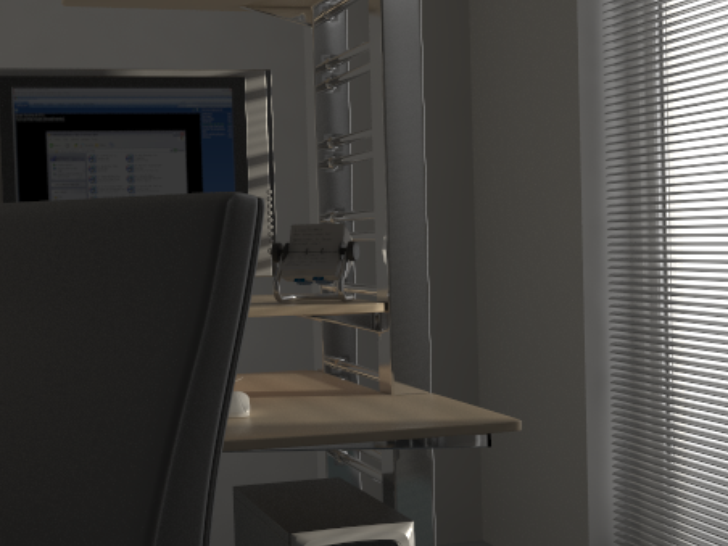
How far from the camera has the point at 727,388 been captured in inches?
123

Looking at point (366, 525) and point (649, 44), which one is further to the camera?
point (649, 44)

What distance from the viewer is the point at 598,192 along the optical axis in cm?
370

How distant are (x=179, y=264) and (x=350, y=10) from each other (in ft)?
10.4

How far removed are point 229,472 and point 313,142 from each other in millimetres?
1642

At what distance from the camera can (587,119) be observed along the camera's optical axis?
145 inches

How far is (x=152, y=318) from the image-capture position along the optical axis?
4.17 ft

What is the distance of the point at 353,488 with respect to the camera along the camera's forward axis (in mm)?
2512

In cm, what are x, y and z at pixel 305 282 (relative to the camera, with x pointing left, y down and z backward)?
(10, 2, -250)

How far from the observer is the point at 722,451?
339 centimetres

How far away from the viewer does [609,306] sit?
368cm

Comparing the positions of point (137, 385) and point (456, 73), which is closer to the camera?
point (137, 385)

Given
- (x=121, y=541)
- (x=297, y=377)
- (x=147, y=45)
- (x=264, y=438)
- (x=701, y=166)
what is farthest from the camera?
(x=147, y=45)

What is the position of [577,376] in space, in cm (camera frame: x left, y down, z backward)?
(-57, 27, -375)

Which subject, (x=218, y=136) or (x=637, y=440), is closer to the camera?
(x=218, y=136)

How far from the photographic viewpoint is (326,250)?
2497 millimetres

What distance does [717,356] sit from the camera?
318cm

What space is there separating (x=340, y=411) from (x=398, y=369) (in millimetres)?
239

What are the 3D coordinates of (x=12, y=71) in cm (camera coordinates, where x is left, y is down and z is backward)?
(61, -35, -253)

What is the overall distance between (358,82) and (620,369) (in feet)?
4.21

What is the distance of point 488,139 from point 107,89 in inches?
77.1

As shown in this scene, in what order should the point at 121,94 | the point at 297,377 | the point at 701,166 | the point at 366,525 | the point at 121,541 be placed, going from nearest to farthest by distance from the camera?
the point at 121,541 < the point at 366,525 < the point at 121,94 < the point at 297,377 < the point at 701,166

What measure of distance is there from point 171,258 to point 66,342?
0.46ft
